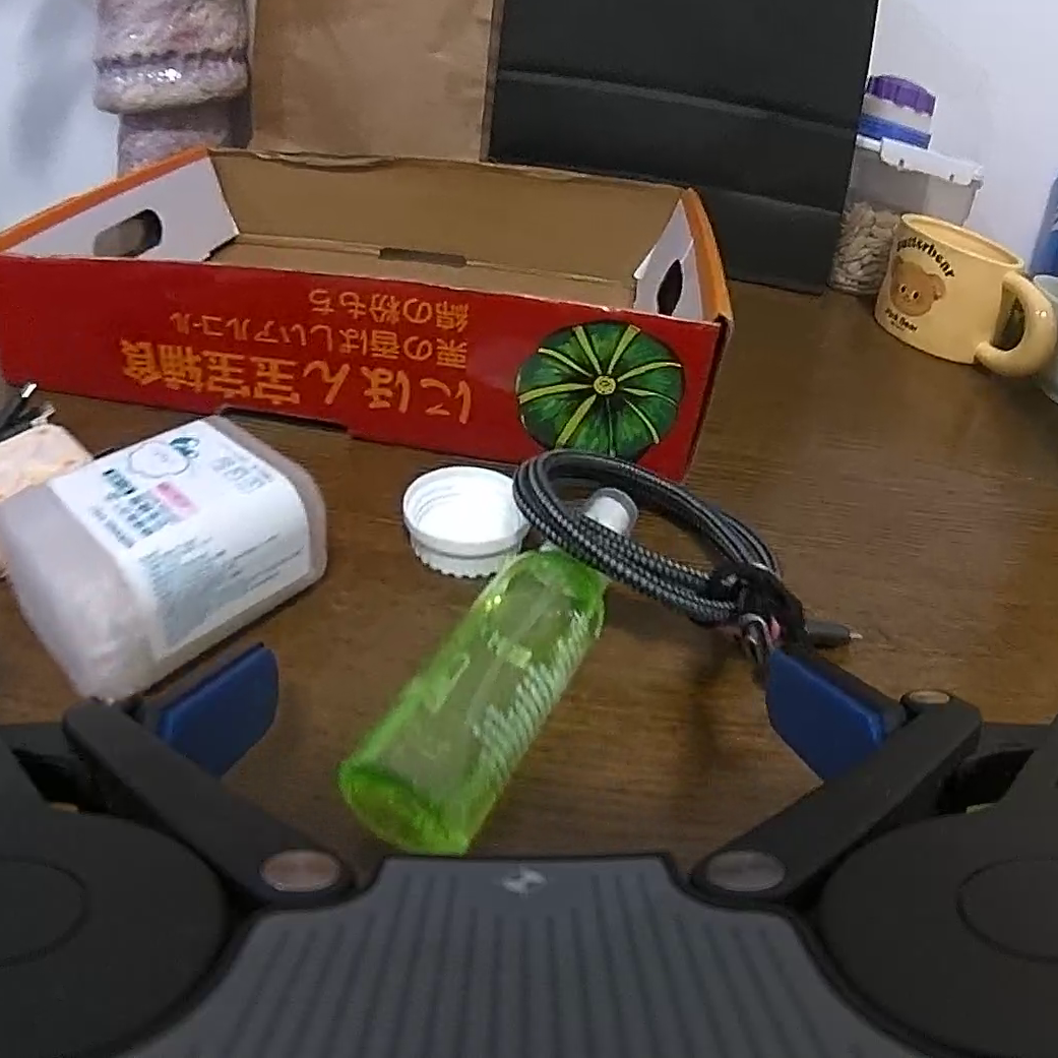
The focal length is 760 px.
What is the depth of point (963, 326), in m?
0.43
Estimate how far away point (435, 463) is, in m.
0.29
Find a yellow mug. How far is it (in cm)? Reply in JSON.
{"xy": [950, 285], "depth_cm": 42.6}
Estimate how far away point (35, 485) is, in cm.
20.2
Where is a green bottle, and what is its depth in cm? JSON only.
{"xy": [425, 780], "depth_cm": 14.4}
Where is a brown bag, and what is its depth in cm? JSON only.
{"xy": [374, 5], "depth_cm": 49.2}
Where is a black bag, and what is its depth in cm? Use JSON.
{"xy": [690, 5], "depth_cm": 43.0}
